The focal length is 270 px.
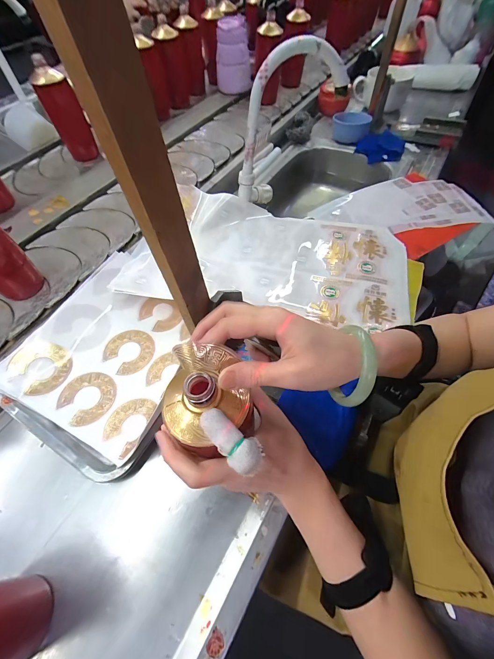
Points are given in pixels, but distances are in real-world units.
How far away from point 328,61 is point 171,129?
0.615 m

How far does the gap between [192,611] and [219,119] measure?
1.150m

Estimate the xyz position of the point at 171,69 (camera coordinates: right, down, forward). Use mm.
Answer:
(-236, -816, 838)

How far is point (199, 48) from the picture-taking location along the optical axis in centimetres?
89.7

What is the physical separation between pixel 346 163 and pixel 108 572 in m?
1.073

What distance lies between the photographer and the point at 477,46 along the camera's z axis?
3.657 ft

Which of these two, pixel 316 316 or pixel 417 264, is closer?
pixel 316 316

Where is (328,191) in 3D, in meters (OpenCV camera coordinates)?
(0.267, -0.452, 0.874)

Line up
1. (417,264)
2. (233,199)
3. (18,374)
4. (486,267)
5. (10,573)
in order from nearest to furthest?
(10,573)
(18,374)
(417,264)
(233,199)
(486,267)

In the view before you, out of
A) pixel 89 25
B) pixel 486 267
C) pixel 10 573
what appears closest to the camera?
pixel 89 25

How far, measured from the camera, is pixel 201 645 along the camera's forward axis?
10.74 inches

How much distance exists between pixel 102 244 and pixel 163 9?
7.154 ft

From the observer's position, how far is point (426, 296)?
42.12 inches

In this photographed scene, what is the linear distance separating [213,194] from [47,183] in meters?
0.456

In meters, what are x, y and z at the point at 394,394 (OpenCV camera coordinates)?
(0.163, 0.072, 0.294)

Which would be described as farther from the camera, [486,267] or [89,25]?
[486,267]

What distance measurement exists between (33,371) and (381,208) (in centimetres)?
78.0

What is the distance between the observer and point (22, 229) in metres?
0.581

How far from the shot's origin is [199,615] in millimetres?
288

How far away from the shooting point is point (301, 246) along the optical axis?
0.572 metres

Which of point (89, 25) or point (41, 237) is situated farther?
point (41, 237)

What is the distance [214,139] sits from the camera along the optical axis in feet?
2.717

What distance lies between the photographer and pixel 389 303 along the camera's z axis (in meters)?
0.482
